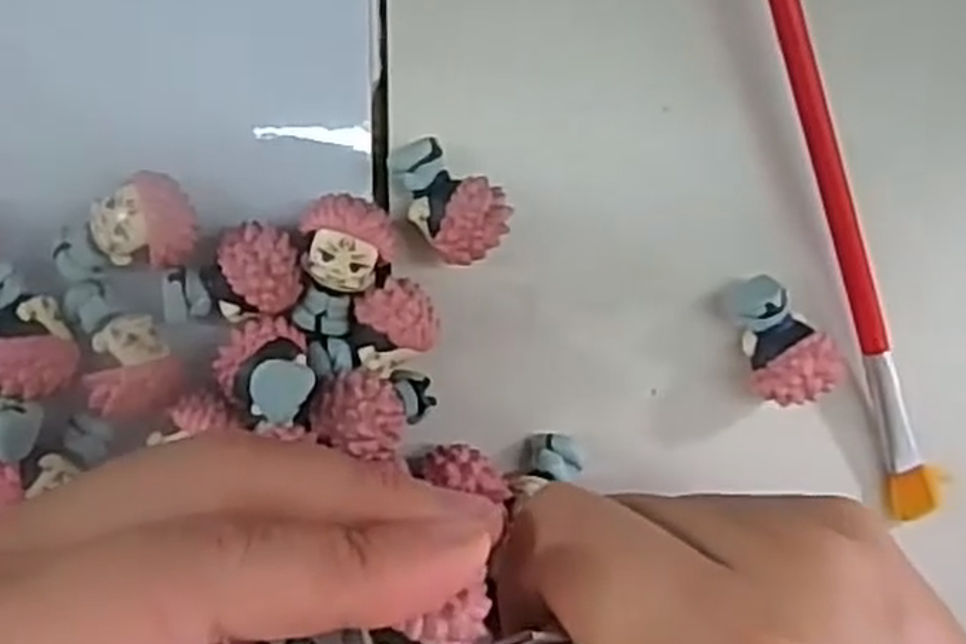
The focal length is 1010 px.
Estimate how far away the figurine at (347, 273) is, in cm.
21.7
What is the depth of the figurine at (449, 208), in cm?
22.1
